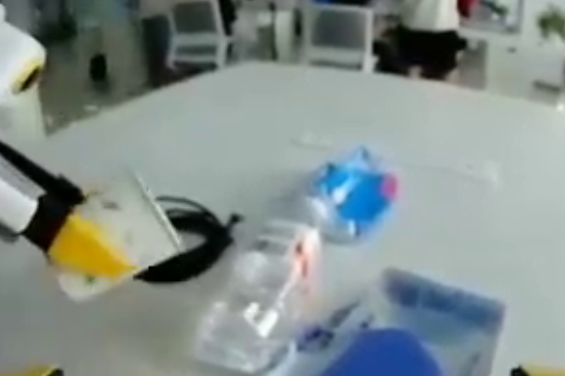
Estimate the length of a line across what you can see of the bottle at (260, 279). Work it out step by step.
True span: about 5.5 cm
Edges: (233, 270), (308, 295)
Apparent span = sqrt((308 - 233)^2 + (295 - 270)^2) = 79 px
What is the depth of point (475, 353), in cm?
23.4
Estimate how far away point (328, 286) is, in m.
0.33
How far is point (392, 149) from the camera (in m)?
0.59
